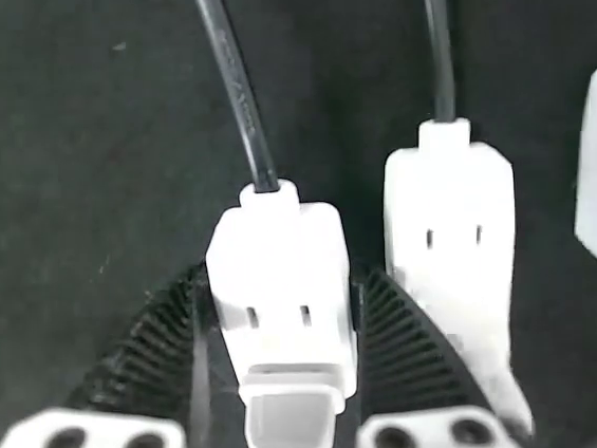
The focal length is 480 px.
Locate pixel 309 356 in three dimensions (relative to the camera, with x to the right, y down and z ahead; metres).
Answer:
(0.003, 0.032, 0.118)

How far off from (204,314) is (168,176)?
1.73 inches

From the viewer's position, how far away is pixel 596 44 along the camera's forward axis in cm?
11.1

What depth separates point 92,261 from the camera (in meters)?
0.149

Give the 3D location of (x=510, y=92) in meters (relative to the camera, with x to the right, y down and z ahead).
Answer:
(0.053, -0.033, 0.118)

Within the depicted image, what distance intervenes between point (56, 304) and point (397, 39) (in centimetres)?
13.2

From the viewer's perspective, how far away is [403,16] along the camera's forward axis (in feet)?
0.364

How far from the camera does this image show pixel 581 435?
0.565 ft

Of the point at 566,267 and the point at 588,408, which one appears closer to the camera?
the point at 566,267

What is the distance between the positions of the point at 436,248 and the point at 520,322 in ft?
0.207

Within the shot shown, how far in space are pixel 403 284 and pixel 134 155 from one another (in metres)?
0.079

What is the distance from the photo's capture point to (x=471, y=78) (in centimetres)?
11.7

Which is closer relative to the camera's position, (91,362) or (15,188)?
(15,188)

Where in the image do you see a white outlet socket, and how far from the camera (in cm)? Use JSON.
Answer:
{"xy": [281, 242], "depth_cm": 10.5}

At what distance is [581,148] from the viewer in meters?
0.122

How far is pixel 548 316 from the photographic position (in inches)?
5.86

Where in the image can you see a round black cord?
(228,68)

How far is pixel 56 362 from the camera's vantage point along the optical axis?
171mm

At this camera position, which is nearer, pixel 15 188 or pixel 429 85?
pixel 429 85
